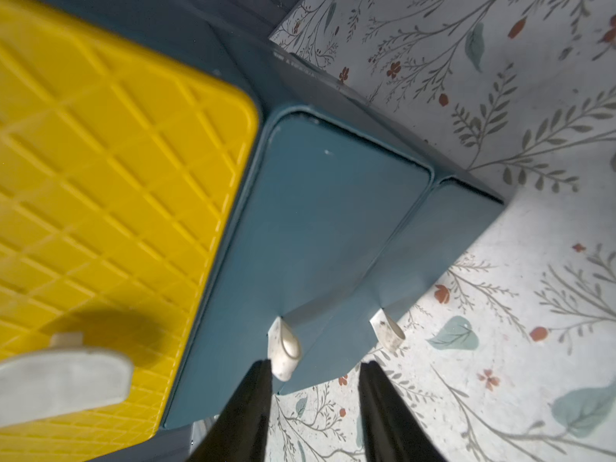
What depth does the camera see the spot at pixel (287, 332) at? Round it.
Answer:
5 inches
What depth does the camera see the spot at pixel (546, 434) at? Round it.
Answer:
5 inches
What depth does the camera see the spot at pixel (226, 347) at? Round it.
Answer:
5 inches
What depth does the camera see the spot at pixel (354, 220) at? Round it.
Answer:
4 inches
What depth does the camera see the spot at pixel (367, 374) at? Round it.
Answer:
3 inches
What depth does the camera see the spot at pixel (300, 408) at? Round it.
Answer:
12 inches
